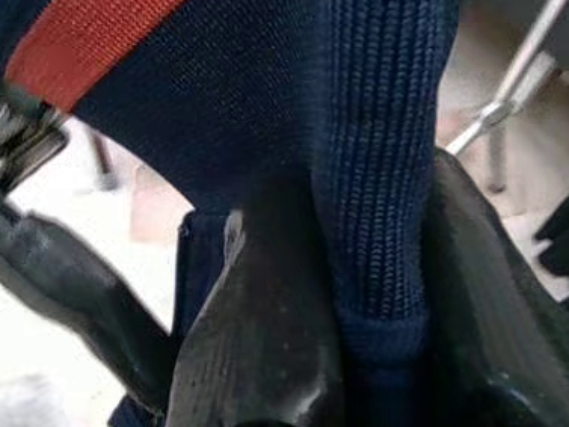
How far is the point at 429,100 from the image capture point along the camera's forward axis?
0.058 meters

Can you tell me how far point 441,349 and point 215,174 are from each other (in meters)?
0.068

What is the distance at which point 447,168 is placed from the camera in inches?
3.26

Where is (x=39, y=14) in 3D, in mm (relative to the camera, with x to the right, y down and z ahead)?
(-35, -29, 88)

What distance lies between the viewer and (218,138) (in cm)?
10.8

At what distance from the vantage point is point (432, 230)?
6.8cm

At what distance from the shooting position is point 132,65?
9.3 centimetres

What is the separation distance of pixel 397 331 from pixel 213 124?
0.059m

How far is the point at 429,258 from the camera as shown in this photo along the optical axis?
0.065m

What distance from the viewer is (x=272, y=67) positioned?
93 mm

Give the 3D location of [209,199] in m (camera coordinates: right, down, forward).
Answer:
(-0.015, -0.003, 0.124)

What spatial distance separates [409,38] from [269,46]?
0.121 ft

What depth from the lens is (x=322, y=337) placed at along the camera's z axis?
2.21 inches

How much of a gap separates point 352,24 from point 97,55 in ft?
0.163

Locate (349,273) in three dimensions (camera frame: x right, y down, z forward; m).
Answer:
(0.007, 0.006, 0.061)

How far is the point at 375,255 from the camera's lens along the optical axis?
0.198ft

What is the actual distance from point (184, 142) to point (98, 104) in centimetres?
1.7
